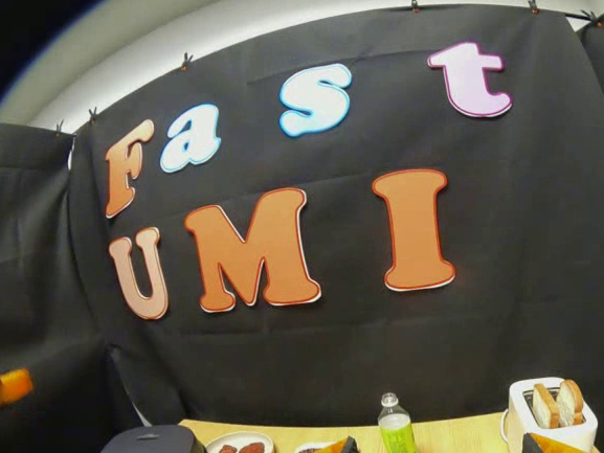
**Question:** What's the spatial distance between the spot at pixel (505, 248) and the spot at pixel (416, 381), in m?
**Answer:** In the real scene, the spot at pixel (505, 248) and the spot at pixel (416, 381) are separated by 0.449m, point to point.

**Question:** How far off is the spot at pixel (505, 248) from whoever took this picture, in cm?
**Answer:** The spot at pixel (505, 248) sits 67.0cm from the camera.

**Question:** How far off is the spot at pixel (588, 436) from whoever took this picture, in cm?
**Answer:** From where the picture was taken, the spot at pixel (588, 436) is about 24.7cm away.

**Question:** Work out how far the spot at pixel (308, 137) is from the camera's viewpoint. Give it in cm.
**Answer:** The spot at pixel (308, 137) has a depth from the camera of 85.4cm.

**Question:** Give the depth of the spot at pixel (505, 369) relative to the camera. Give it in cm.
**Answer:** Relative to the camera, the spot at pixel (505, 369) sits at a depth of 64.9cm.

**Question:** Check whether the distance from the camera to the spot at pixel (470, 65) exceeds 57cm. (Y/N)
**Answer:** Y

